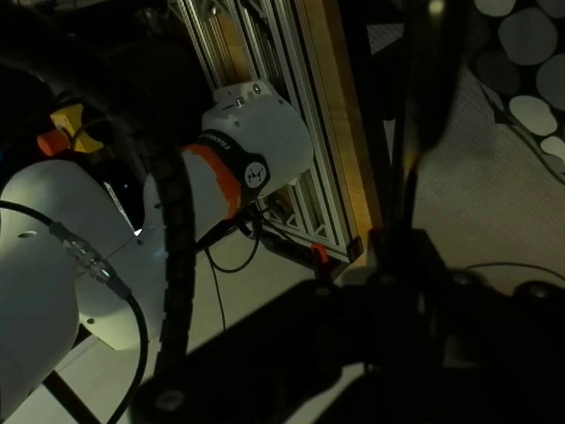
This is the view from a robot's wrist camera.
From this vantage point, how far off is pixel (493, 32)? I need it in inches. Tell me briefly.
Estimated at 17.3 inches.
is pixel (62, 173) nearer to camera compared to pixel (291, 112)
True or false?
True.
Pixel (38, 248) is how far from the camera? I need it in inches. Tell me briefly.
Close to 20.4 inches.
What's the depth to pixel (453, 164)? I need it in inches. Tell me briefly.
59.4 inches, roughly.
